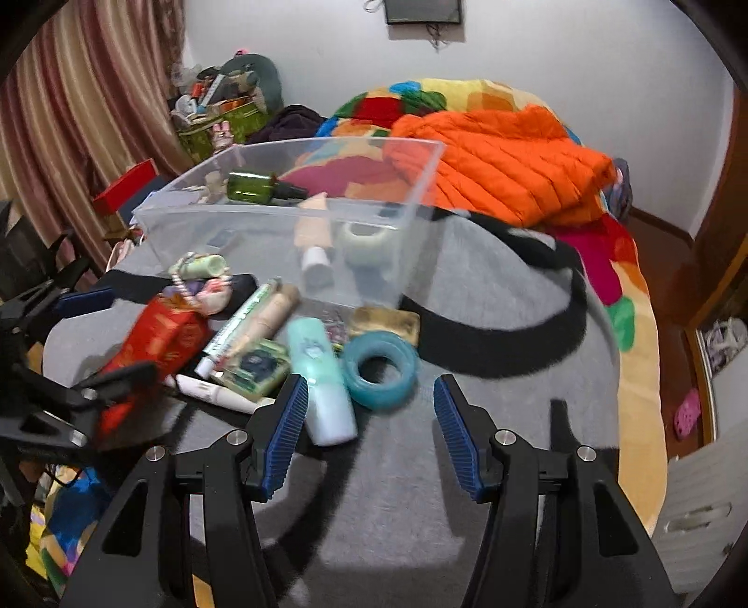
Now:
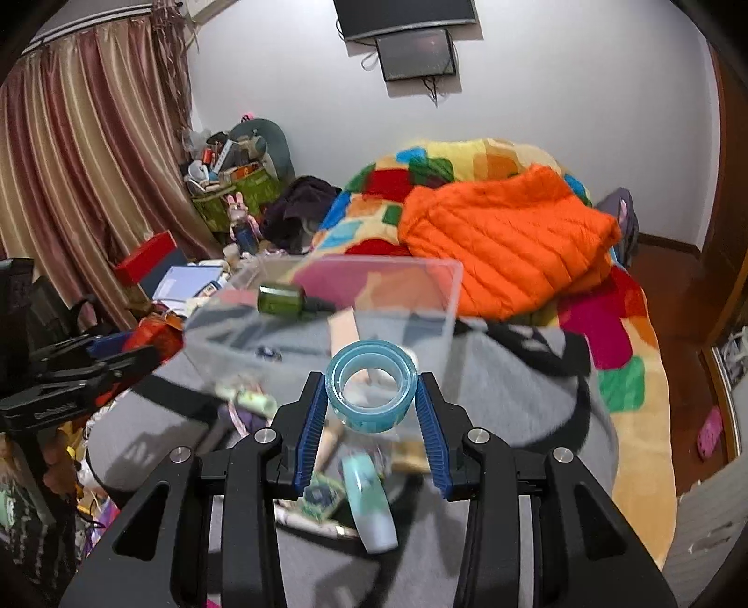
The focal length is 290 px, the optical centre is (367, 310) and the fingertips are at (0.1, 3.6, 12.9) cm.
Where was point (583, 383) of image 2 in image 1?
[578, 278]
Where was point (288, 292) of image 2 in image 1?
[259, 175]
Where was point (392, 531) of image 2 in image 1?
[349, 418]
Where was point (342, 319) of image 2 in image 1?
[313, 202]
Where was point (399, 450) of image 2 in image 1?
[361, 317]
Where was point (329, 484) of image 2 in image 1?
[272, 350]
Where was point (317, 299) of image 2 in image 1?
[289, 184]
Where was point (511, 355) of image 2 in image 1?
[497, 240]
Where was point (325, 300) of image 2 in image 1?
[298, 187]
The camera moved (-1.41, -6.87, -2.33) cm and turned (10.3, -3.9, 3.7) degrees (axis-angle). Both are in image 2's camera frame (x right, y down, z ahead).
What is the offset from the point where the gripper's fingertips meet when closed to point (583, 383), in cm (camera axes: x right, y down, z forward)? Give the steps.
Same point in image 1: (578, 278)
Lens distortion: too large to triangulate
Depth by eye: about 19.4 cm
Right of the camera: about 18.8 cm
Down from the camera: about 6.4 cm
From the fingertips = (right, down, depth) - fingertips = (18.8, 6.4, 19.4) - (0.1, 3.6, 12.9) = (18.7, 2.8, 6.5) cm
Between the fingers? no
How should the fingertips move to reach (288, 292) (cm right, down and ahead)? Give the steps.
Same point in image 1: (259, 175)
Lens distortion: too large to triangulate
Depth by eye: about 33.7 cm
Right of the camera: about -9.5 cm
Down from the camera: about -2.2 cm
From the fingertips = (right, down, depth) - fingertips = (-9.5, -2.2, 33.7) - (0.1, 3.6, 12.9) = (-9.6, -5.8, 20.8) cm
Between the fingers? no
